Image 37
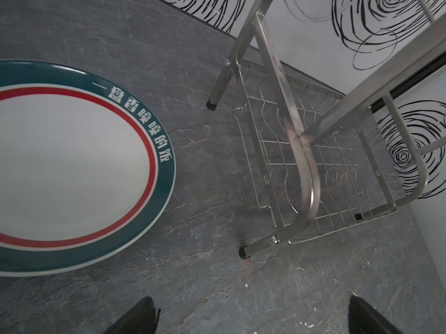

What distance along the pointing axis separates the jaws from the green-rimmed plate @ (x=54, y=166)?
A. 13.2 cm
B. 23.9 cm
A
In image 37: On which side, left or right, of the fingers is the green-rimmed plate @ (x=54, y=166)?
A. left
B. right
A
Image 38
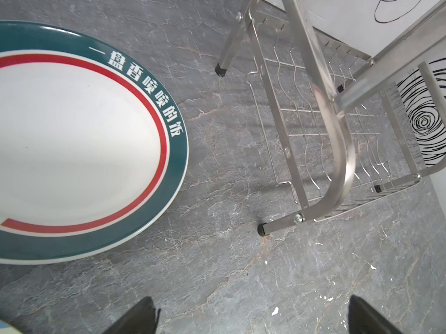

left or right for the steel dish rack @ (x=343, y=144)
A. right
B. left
A
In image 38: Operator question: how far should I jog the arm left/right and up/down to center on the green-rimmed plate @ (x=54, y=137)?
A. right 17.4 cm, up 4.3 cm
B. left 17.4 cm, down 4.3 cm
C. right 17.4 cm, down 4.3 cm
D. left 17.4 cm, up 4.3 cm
D
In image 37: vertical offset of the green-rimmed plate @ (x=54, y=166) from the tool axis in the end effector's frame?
Up 1.4 cm.
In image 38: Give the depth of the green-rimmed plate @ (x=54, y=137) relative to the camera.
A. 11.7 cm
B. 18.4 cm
B
